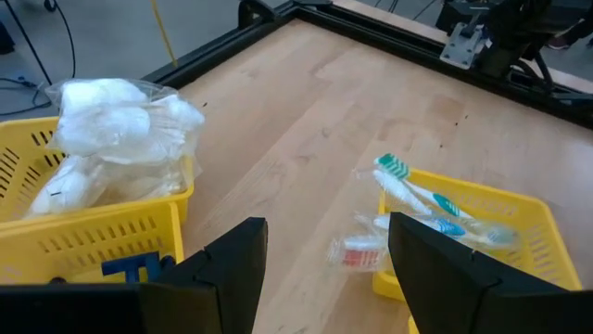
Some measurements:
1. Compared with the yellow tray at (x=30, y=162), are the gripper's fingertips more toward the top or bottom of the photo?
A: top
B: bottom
B
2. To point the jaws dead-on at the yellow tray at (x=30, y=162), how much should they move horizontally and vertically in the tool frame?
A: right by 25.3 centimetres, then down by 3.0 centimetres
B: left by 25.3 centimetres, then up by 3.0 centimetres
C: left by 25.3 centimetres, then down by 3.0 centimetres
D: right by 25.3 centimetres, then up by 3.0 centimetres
C
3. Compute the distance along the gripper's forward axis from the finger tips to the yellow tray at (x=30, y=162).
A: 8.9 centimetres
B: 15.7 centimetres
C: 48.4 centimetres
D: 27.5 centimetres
B
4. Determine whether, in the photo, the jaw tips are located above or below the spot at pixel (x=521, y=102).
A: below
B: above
A
